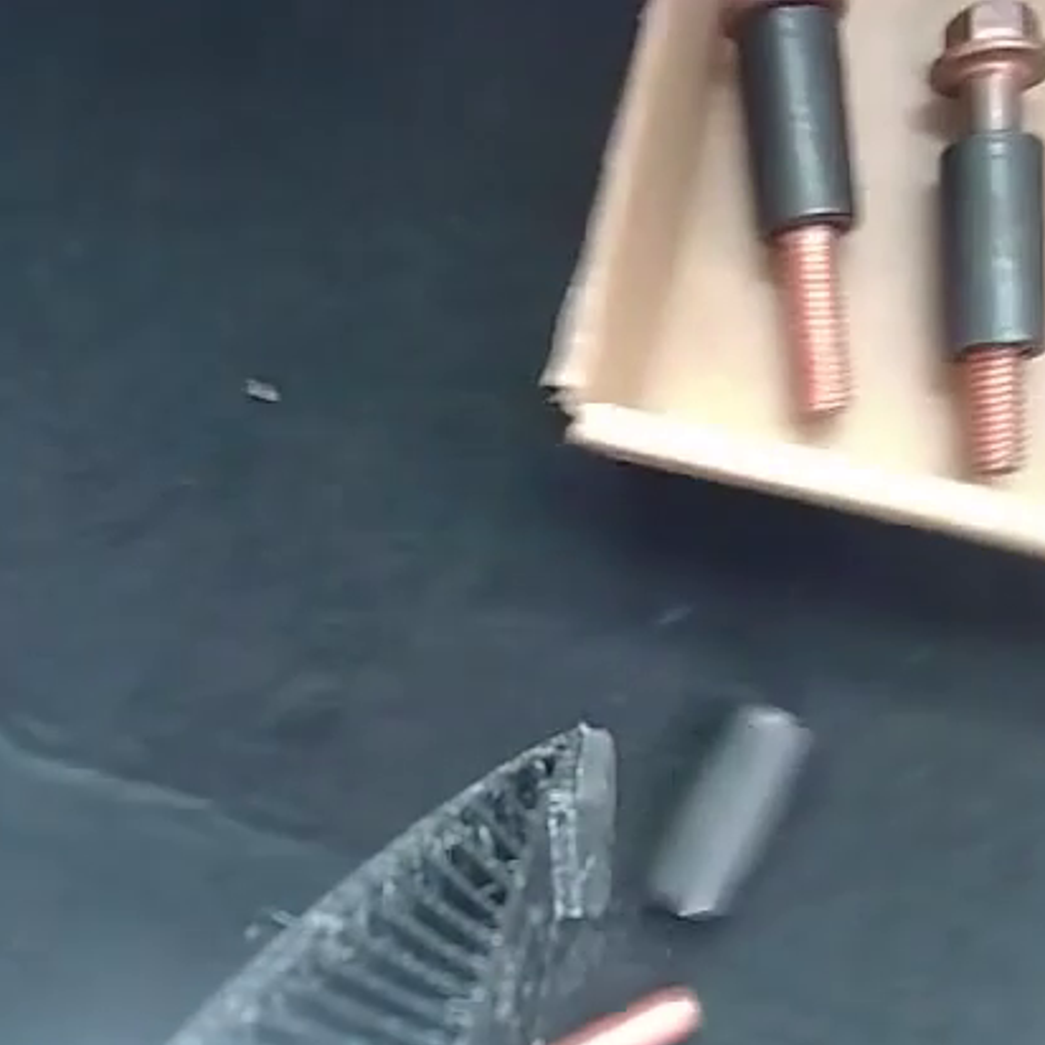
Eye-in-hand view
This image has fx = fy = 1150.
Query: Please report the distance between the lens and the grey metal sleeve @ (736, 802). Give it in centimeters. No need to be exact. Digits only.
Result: 20
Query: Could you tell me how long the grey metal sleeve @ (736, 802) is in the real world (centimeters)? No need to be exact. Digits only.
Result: 4
